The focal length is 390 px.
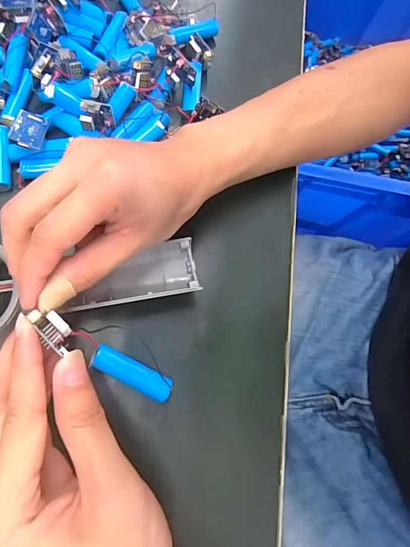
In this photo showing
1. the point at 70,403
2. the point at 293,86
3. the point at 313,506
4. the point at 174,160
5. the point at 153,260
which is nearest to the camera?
the point at 70,403

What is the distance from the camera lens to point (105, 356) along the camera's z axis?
23.6cm

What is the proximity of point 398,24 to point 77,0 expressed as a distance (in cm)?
81.8

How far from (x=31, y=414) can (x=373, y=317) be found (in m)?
0.395

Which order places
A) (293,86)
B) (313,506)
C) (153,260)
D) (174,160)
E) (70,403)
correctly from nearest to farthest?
(70,403)
(174,160)
(153,260)
(293,86)
(313,506)

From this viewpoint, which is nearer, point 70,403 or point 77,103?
point 70,403

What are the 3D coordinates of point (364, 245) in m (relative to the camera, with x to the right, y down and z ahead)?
(0.198, -0.046, 0.538)

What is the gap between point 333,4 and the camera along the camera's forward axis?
0.752m

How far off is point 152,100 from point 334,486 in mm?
403

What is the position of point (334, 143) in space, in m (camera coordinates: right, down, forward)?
(0.094, -0.102, 0.295)

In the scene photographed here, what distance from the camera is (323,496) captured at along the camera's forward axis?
44.6cm

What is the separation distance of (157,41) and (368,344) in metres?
0.360

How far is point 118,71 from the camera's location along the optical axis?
0.276 meters

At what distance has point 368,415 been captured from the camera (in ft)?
1.440

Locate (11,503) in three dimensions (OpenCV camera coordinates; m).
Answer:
(-0.076, 0.086, 0.157)

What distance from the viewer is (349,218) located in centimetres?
56.9

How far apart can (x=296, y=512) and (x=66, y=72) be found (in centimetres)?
46.1

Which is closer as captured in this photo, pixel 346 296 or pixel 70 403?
pixel 70 403

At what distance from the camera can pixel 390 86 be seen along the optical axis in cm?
29.2

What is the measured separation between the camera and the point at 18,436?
165mm

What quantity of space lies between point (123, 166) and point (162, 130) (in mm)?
100

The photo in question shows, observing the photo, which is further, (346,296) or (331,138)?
(346,296)

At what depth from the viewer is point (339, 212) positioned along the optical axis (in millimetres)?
564
